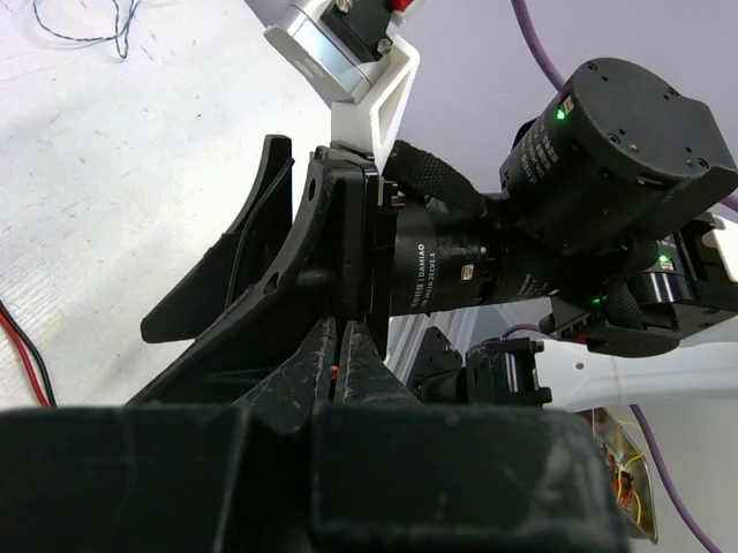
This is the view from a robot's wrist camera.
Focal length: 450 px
(1) What's the depth of the spot at <483, 118> in this frame?
1: 575 mm 2: 292 mm
Solution: 1
(2) Measure how far the spot at <322, 259> and the spot at <467, 375> are from each other.
1: 659 mm 2: 344 mm
Solution: 2
(3) How far back from the lens is the spot at <424, 430>?
1: 19 mm 2: 33 mm 3: 58 mm 4: 11 mm
Solution: 2
(4) How far do you reckon the spot at <483, 118> is from the spot at <444, 267>?
1: 459 mm 2: 1074 mm 3: 1642 mm 4: 702 mm
Solution: 1
(5) Camera-to-spot at <322, 259> range?
1: 155 mm 2: 92 mm
Solution: 1
